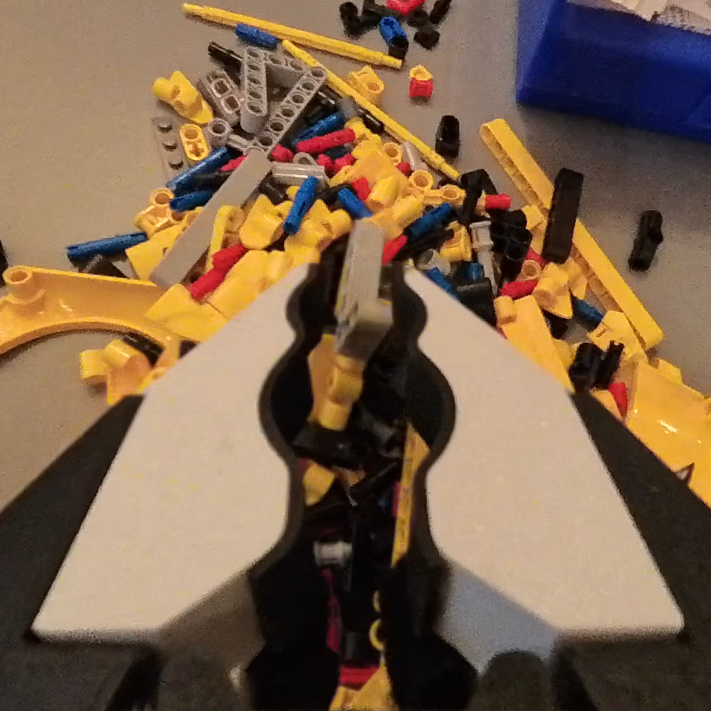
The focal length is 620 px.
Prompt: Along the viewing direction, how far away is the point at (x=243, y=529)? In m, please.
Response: 0.075

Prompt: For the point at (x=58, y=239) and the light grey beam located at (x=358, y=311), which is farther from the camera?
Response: point at (x=58, y=239)

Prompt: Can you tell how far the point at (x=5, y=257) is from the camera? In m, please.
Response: 0.193

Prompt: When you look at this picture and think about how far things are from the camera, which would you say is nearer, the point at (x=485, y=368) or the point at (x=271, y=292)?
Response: point at (x=485, y=368)

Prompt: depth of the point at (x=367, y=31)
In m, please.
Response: 0.251

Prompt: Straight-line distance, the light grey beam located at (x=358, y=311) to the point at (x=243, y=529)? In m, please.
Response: 0.085

